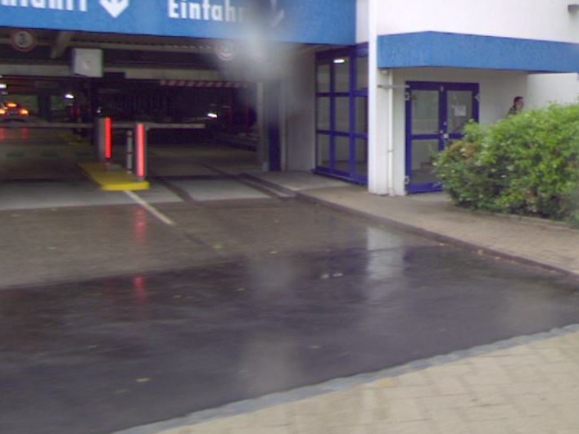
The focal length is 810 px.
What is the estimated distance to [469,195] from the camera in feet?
39.1

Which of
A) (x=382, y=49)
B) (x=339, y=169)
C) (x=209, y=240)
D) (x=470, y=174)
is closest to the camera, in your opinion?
(x=209, y=240)

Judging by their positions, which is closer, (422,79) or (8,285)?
(8,285)

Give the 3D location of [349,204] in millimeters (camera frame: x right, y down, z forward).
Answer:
(962, -190, 13118)

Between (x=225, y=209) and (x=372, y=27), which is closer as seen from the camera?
(x=225, y=209)

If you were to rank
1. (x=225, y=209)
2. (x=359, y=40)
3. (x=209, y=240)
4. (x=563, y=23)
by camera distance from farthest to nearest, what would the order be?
(x=563, y=23) → (x=359, y=40) → (x=225, y=209) → (x=209, y=240)

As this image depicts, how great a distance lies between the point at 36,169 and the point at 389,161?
1027cm

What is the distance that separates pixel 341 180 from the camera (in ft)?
55.5

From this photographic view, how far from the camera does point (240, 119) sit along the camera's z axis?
3403cm

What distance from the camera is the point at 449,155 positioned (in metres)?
12.4

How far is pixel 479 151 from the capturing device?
1179 cm

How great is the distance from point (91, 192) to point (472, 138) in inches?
284

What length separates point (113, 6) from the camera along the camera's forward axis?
13.7 meters

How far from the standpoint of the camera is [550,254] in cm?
816

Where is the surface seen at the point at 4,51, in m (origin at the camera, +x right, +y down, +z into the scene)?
(-6.05, -3.52, 19.05)

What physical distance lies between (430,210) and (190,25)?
17.3 ft

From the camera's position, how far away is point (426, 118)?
20.4m

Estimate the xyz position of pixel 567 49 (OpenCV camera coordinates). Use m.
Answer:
(5.46, -3.17, 15.30)

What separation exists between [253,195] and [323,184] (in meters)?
1.41

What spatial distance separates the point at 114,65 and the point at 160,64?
40.0 inches

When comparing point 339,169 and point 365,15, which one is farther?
point 339,169

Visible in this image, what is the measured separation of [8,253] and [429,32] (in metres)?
7.45

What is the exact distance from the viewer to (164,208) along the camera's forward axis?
1386cm
